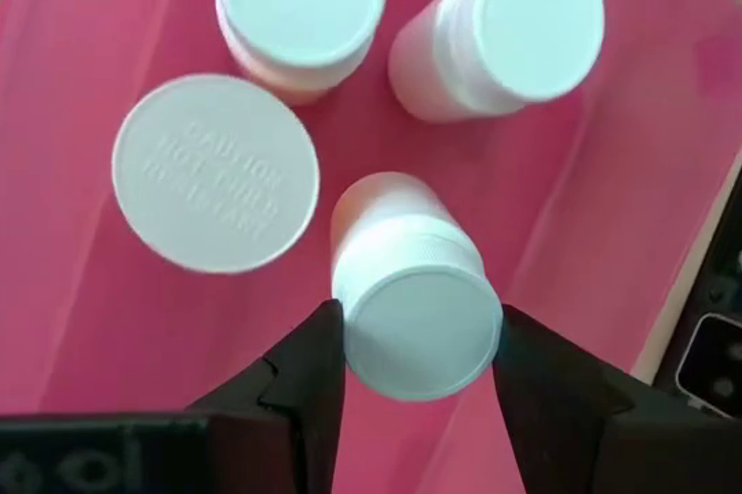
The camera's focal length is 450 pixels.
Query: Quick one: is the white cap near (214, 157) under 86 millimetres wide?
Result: yes
